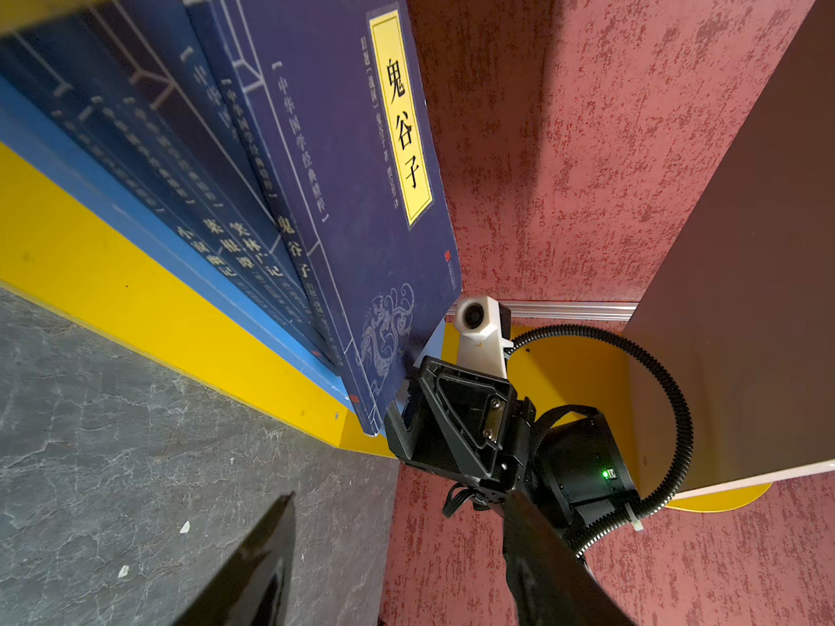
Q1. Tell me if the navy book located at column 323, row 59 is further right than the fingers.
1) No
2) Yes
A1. 1) No

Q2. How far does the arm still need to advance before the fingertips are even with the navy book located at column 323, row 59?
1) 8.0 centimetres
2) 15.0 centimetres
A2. 1) 8.0 centimetres

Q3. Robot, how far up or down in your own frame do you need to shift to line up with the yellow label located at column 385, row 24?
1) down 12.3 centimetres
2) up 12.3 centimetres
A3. 2) up 12.3 centimetres

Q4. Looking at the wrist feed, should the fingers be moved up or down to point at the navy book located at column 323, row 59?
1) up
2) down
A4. 1) up

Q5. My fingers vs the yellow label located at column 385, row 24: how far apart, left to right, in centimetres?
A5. left 0.4 centimetres

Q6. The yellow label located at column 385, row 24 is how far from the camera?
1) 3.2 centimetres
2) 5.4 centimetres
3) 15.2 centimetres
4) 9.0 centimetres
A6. 3) 15.2 centimetres

